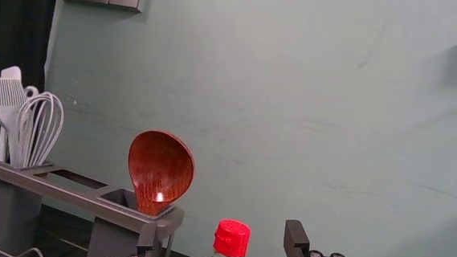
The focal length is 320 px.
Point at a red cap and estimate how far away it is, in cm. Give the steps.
Location: (233, 234)
Edges: (215, 235), (247, 242)
Span in pixels = sqrt((247 - 215)^2 + (242 - 235)^2) = 33 px
True span ≈ 2.7 cm
Depth = focal length * true span / span in pixels = 320 * 2.7 / 33 = 26.2 cm
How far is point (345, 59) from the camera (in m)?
0.774
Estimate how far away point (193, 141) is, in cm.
86.2
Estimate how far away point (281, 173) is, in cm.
81.1
